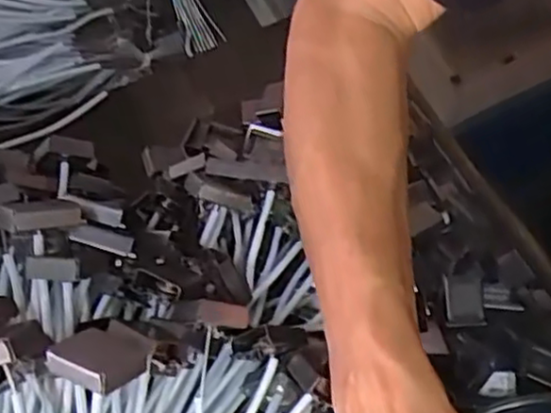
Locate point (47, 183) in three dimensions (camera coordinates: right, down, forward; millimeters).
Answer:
(-140, -14, 450)

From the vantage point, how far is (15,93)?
0.605 metres

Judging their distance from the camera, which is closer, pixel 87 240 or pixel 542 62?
pixel 87 240

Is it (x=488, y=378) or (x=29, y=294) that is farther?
(x=488, y=378)

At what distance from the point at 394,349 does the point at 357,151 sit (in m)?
0.099

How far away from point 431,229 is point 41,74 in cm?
34.3

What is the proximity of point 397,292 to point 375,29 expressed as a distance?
135mm

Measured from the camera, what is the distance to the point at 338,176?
0.329 meters

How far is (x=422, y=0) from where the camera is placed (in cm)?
33.2

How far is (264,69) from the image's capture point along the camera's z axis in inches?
25.12

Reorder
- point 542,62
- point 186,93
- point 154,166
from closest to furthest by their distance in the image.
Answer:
point 154,166 → point 186,93 → point 542,62

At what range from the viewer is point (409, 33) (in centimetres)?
34.8

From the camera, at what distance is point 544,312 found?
491mm

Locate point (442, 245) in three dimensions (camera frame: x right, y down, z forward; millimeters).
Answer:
(129, 30, 529)

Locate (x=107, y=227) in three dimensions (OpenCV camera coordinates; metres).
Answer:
(-0.089, 0.012, 0.384)

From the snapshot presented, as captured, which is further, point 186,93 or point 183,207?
point 186,93

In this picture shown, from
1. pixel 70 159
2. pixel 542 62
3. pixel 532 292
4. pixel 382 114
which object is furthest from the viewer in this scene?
pixel 542 62

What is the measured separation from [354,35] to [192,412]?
219 millimetres

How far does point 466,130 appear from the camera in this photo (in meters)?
0.694

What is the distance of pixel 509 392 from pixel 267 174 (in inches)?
8.76

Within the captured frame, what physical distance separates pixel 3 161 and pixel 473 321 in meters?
0.322

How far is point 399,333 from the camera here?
0.926 feet

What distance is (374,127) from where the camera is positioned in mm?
335
